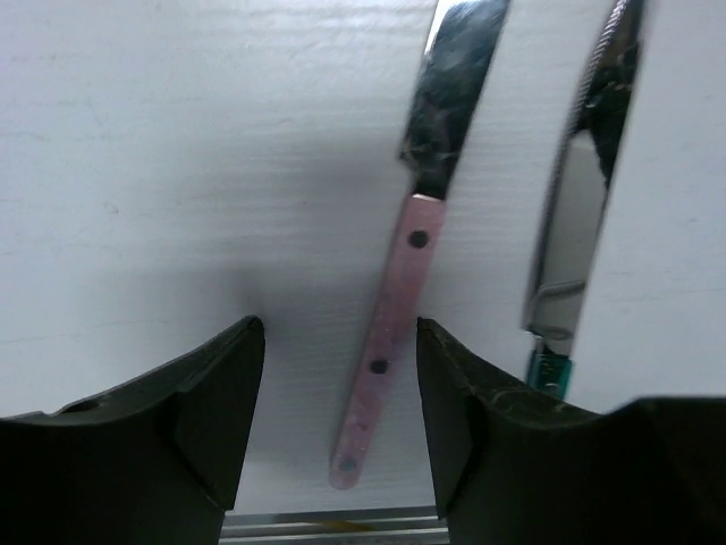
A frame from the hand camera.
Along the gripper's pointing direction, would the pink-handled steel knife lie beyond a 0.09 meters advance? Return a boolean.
False

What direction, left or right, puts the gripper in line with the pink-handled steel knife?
My answer: right.

